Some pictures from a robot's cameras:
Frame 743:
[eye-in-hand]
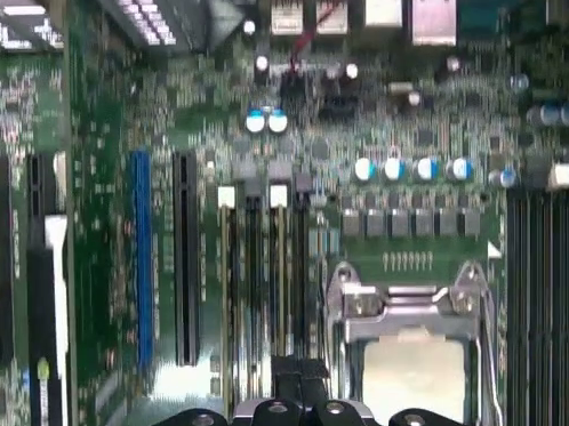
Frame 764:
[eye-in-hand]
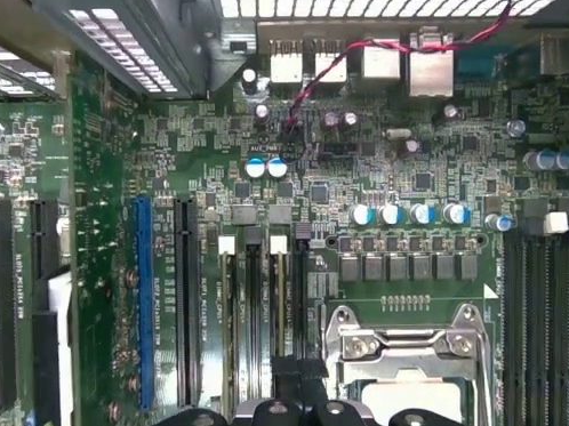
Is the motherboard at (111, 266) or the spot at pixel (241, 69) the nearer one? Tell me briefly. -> The motherboard at (111, 266) is in front.
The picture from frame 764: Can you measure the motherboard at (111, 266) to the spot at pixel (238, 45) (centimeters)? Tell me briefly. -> Just about 9.4 centimeters.
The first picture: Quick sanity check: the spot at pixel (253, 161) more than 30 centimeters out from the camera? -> Nope.
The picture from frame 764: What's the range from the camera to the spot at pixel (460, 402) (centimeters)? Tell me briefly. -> Roughly 20.0 centimeters.
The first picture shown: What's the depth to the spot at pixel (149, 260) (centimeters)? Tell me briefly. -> That's 19.2 centimeters.
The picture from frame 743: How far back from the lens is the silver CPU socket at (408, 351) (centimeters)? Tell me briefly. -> About 19.4 centimeters.
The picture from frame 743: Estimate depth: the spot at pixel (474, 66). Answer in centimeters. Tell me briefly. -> 19.8 centimeters from the camera.
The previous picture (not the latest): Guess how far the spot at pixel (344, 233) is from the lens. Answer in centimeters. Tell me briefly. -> Depth: 19.6 centimeters.
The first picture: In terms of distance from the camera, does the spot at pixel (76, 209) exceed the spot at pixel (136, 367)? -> Nope.
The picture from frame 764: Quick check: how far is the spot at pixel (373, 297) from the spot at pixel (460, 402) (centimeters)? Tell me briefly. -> Estimated: 5.9 centimeters.
